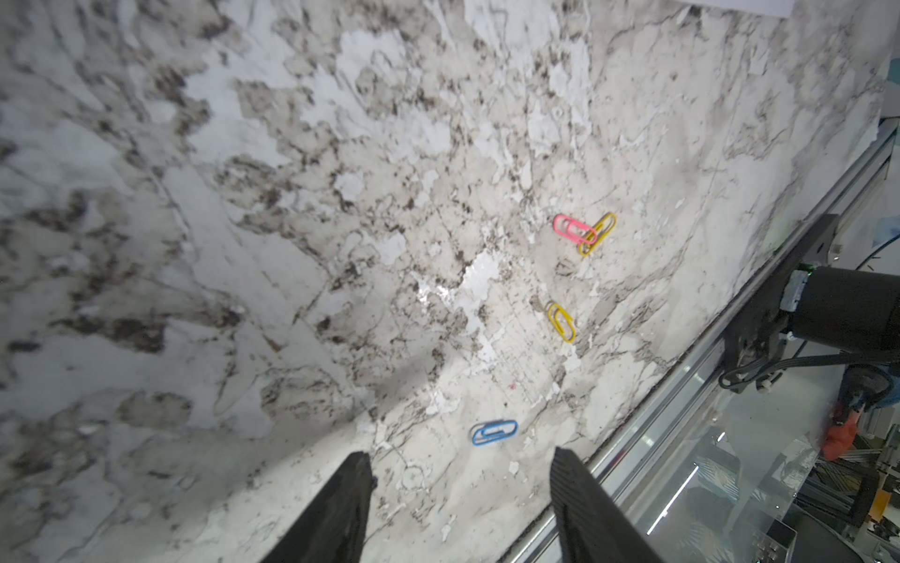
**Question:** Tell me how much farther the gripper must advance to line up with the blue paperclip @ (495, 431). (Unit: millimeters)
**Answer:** Something like 42 mm.

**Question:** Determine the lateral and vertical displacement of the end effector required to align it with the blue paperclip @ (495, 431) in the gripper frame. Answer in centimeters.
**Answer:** It's 1.9 cm to the right and 3.6 cm down.

